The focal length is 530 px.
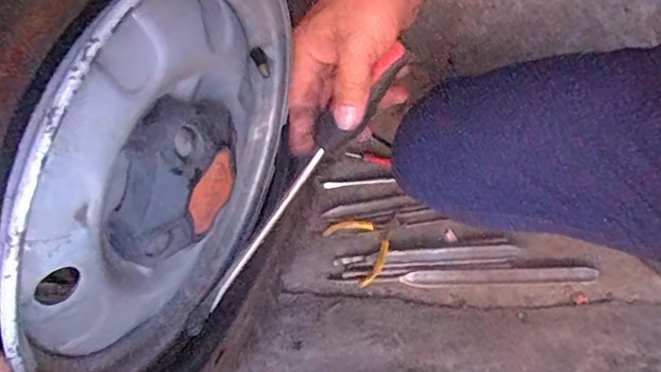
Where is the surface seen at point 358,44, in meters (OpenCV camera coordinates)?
(0.017, -0.088, 0.331)

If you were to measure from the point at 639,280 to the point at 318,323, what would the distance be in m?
0.386

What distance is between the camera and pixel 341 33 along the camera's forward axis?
33.2 cm

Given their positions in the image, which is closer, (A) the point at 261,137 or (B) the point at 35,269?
(B) the point at 35,269

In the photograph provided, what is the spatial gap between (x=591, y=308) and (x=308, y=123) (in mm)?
433

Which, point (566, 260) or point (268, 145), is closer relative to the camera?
point (268, 145)

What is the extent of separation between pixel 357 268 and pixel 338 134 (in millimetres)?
285

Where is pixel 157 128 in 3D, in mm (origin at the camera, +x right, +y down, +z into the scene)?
(-108, -36, 330)

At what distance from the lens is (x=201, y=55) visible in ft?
1.171

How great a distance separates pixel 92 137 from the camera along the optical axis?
0.281m

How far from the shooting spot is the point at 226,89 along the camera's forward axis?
0.415 m

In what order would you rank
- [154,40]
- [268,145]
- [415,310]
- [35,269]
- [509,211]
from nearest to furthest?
1. [35,269]
2. [154,40]
3. [509,211]
4. [268,145]
5. [415,310]

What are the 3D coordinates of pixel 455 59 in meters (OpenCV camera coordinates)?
(0.183, -0.186, 0.776)

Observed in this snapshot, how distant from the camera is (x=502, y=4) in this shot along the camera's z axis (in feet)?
2.600

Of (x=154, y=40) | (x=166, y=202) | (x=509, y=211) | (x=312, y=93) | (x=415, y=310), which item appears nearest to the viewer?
(x=154, y=40)

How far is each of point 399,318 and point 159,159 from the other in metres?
0.374

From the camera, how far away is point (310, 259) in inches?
25.44

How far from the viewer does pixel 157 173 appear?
330mm

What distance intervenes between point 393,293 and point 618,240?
0.266 m

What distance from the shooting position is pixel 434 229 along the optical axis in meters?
0.644

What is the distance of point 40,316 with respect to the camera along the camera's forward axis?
29.8cm

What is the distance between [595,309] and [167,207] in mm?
507

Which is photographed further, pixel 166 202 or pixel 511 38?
pixel 511 38
